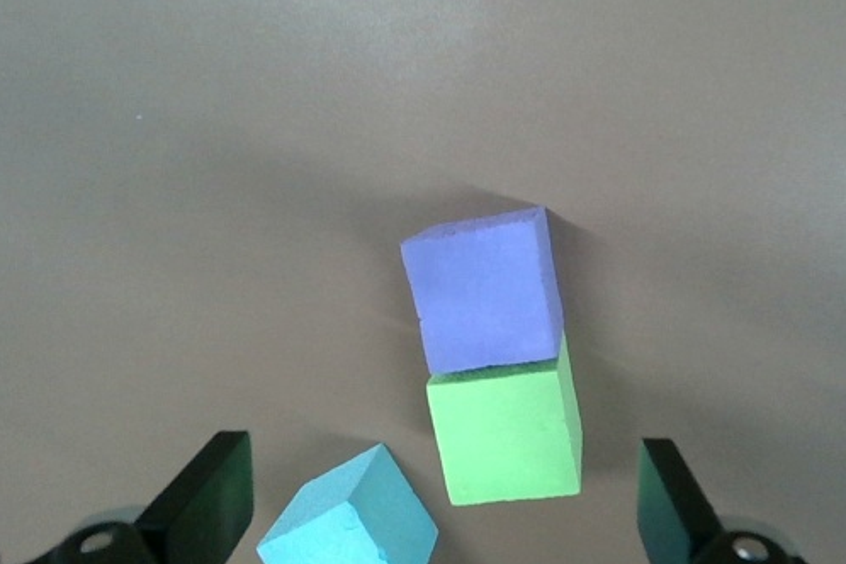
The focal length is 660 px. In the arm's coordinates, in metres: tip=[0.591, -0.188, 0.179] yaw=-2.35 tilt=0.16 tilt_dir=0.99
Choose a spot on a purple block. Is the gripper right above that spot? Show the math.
Purple block: at (479, 274)
Spot straight below the gripper: (508, 331)
Gap right in the picture ≈ -0.012 m
Gap up in the picture ≈ 0.025 m
Picture right, in the arm's axes = (cos(yaw), sin(yaw)) = (cos(-2.35), sin(-2.35)) = (-0.703, -0.711)
Picture up, in the arm's axes = (-sin(yaw), cos(yaw)) = (0.711, -0.703)
Move = gap right · picture right + gap up · picture up = -0.012 · (-0.703, -0.711) + 0.025 · (0.711, -0.703) = (0.026, -0.009) m
Goal = tip + move = (0.591, -0.188) + (0.026, -0.009) = (0.617, -0.197) m
Length of the move = √(0.026² + (-0.009)²) = 0.028 m
Lined up (within 0.02 m)? 0.028 ≥ 0.02, so no
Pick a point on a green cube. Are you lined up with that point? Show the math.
Green cube: at (507, 420)
Spot straight below the gripper: (508, 331)
Gap right in the picture ≈ -0.002 m
Gap up in the picture ≈ -0.041 m
Picture right, in the arm's axes = (cos(yaw), sin(yaw)) = (cos(-2.35), sin(-2.35)) = (-0.703, -0.711)
Picture up, in the arm's axes = (-sin(yaw), cos(yaw)) = (0.711, -0.703)
Move = gap right · picture right + gap up · picture up = -0.002 · (-0.703, -0.711) + (-0.041) · (0.711, -0.703) = (-0.028, 0.030) m
Goal = tip + move = (0.591, -0.188) + (-0.028, 0.030) = (0.563, -0.158) m
Length of the move = √((-0.028)² + 0.030²) = 0.041 m
Lined up (within 0.02 m)? 0.041 ≥ 0.02, so no
